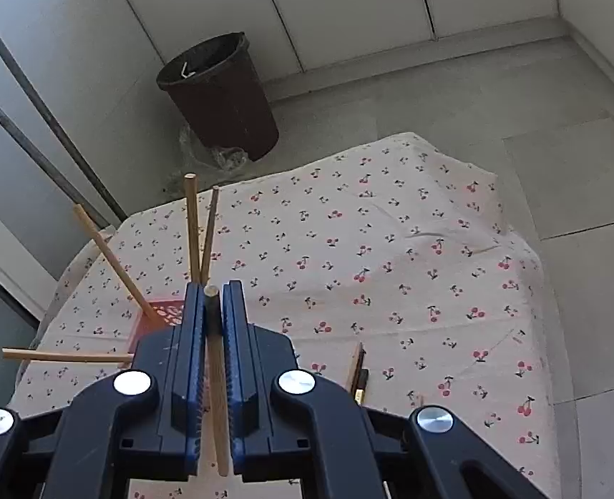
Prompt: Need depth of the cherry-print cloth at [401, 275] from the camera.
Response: about 45.0 cm

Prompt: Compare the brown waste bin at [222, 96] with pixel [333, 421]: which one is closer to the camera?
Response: pixel [333, 421]

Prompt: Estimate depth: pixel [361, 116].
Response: about 115.0 cm

